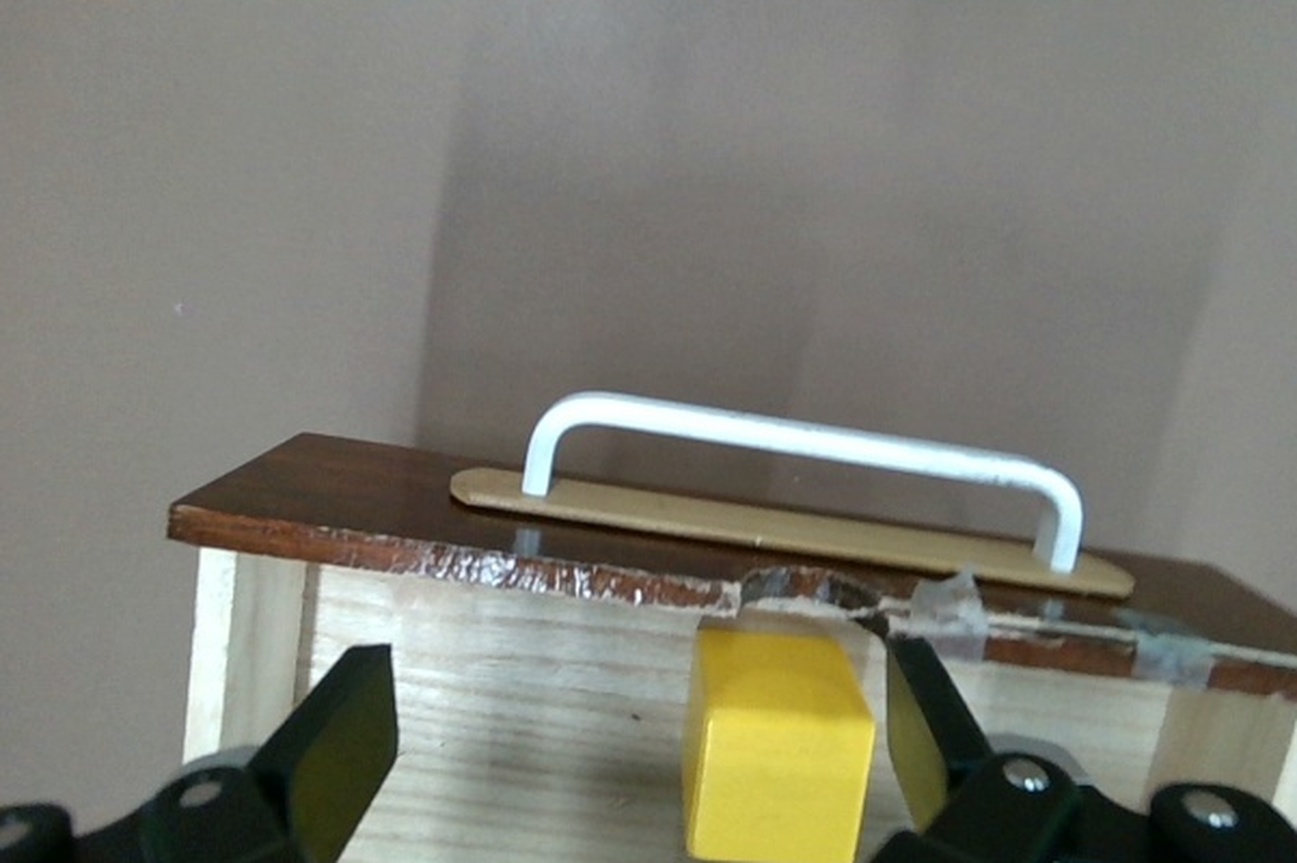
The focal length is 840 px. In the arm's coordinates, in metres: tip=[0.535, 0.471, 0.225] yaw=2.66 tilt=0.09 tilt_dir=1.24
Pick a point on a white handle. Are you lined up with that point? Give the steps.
White handle: pixel (583, 408)
Where the gripper would land: (649, 537)
Error right in the image ≈ -0.019 m
Error up in the image ≈ 0.028 m
Image right, in the arm's axes = (cos(yaw), sin(yaw)) = (cos(2.66), sin(2.66)) = (-0.886, 0.463)
Image up, in the arm's axes = (-sin(yaw), cos(yaw)) = (-0.463, -0.886)
Move = error right * image right + error up * image up = -0.019 * (-0.886, 0.463) + 0.028 * (-0.463, -0.886) = (0.004, -0.034) m
Target = tip + move = (0.535, 0.471) + (0.004, -0.034) = (0.539, 0.437) m
Distance to move = sqrt(0.004^2 + (-0.034)^2) = 0.034 m
Lined up (within 0.02 m)? 0.034 >= 0.02, so no
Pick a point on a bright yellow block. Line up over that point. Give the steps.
Bright yellow block: pixel (780, 721)
Where the gripper would land: (649, 537)
Error right in the image ≈ 0.035 m
Error up in the image ≈ -0.058 m
Image right, in the arm's axes = (cos(yaw), sin(yaw)) = (cos(2.66), sin(2.66)) = (-0.886, 0.463)
Image up, in the arm's axes = (-sin(yaw), cos(yaw)) = (-0.463, -0.886)
Move = error right * image right + error up * image up = 0.035 * (-0.886, 0.463) + (-0.058) * (-0.463, -0.886) = (-0.004, 0.068) m
Target = tip + move = (0.535, 0.471) + (-0.004, 0.068) = (0.531, 0.539) m
Distance to move = sqrt((-0.004)^2 + 0.068^2) = 0.068 m
Lined up to begin with (within 0.02 m)? 0.068 >= 0.02, so no
